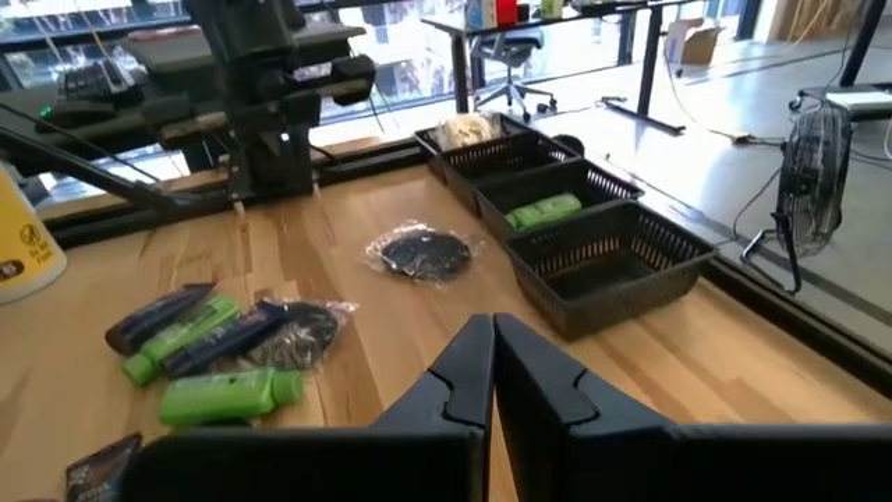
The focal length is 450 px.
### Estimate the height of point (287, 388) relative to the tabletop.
It's 0.017 m up.

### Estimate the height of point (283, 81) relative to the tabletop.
Its height is 0.202 m.

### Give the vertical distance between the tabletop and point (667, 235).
It's 0.041 m up.

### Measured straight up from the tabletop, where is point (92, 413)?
It's 0.000 m up.

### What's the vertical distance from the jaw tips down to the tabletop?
The tips are 0.208 m up.

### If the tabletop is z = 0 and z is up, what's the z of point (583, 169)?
Its height is 0.042 m.

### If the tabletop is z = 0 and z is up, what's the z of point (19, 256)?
It's 0.043 m up.

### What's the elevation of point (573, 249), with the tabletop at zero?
It's 0.020 m up.

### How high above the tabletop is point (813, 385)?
It's 0.000 m up.

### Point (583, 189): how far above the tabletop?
It's 0.020 m up.

